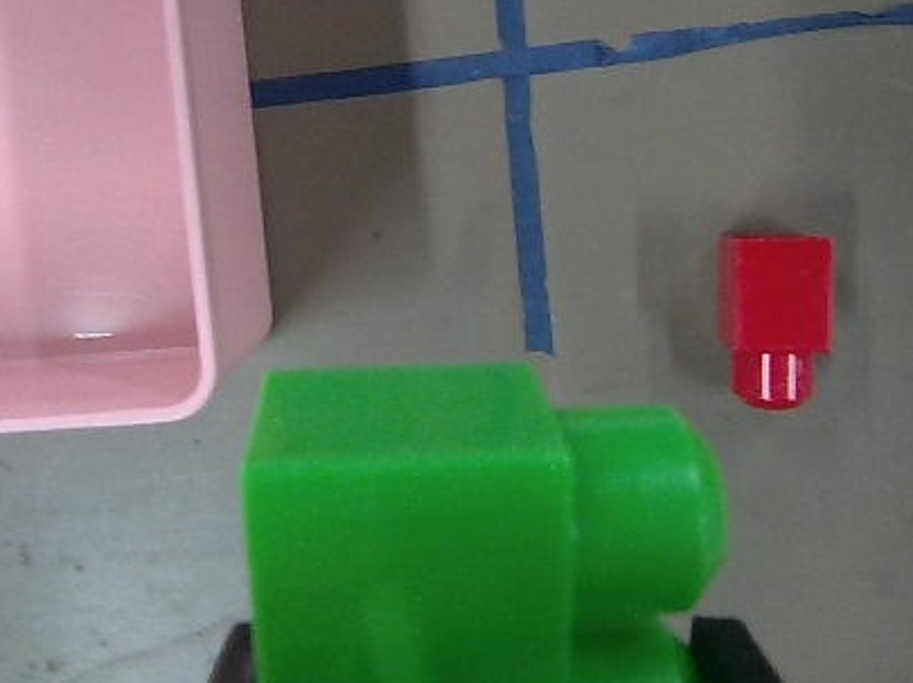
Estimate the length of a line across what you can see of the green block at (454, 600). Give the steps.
True size ≈ 5.4 cm
Edge pixels: (255, 600), (693, 600)
Apparent size = 693 - 255 = 438 px
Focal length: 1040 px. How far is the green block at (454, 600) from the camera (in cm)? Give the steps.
Depth = focal length · true size / apparent size = 1040 · 5.4 / 438 = 12.8 cm
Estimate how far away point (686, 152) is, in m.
0.368
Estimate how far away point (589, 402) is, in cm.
37.8
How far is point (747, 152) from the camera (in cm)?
36.5
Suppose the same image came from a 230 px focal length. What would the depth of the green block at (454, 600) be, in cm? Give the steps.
Depth = focal length · true size / apparent size = 230 · 5.4 / 438 = 2.8 cm
